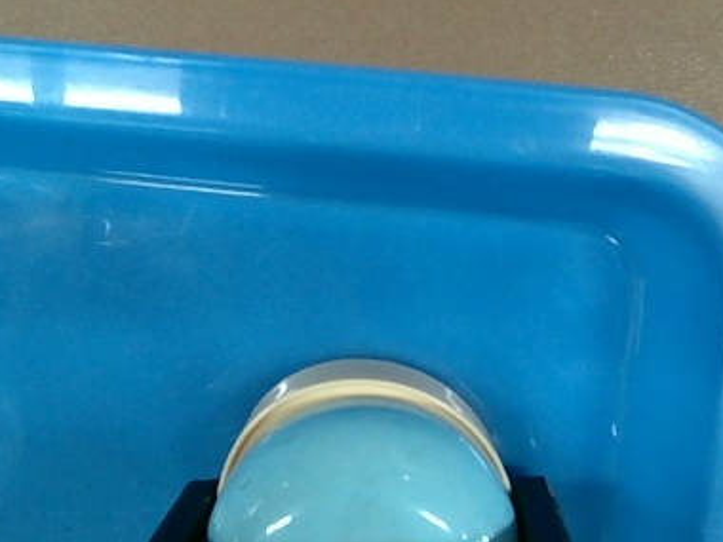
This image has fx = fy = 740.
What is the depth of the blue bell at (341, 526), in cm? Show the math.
Real size: about 5.3 cm
Endpoints: (208, 526), (516, 526)
Apparent size = 516 - 208 = 308 px
Depth = focal length * real size / apparent size = 740 * 5.3 / 308 = 12.7 cm
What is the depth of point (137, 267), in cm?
15.8
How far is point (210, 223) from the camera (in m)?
0.157
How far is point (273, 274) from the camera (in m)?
0.157
